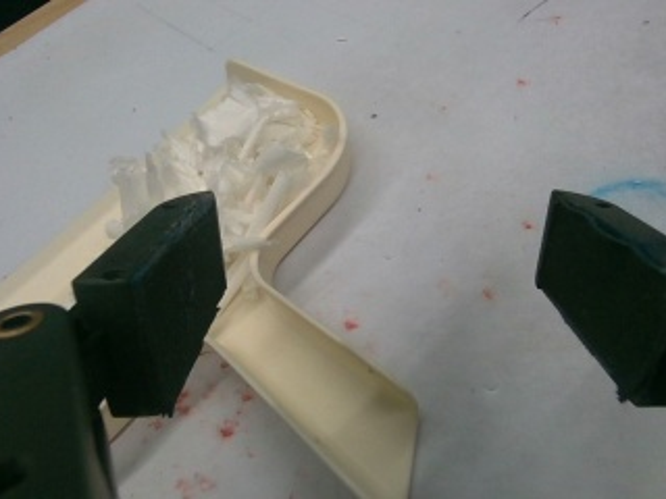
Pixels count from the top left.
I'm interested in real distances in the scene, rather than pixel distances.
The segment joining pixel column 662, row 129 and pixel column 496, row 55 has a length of 7.6 centimetres.
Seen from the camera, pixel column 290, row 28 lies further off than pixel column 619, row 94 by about 8.4 centimetres.
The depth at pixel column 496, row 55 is 19.7 centimetres.
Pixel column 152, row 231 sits 8.9 centimetres from the camera.
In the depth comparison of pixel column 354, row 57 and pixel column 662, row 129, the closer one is pixel column 662, row 129.
